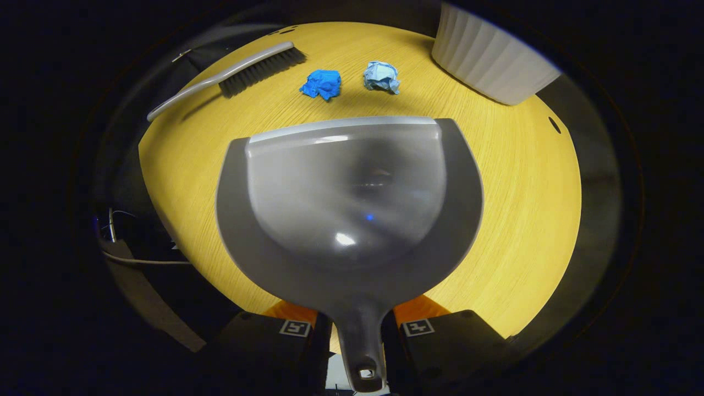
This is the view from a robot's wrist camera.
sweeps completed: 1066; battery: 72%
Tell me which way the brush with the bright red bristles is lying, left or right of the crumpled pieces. Left, but its bristles are dark, not red.
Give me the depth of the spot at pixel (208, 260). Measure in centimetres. Close to 14.3 cm.
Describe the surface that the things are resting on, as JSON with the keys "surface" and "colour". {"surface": "wood-grain tabletop", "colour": "yellowish"}
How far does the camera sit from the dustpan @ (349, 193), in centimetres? It's about 14.3 cm away.
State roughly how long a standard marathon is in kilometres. A standard marathon is about 42.2 kilometres long.
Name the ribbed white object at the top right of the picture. A white bin or tub.
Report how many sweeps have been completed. 1066 sweeps have been completed.
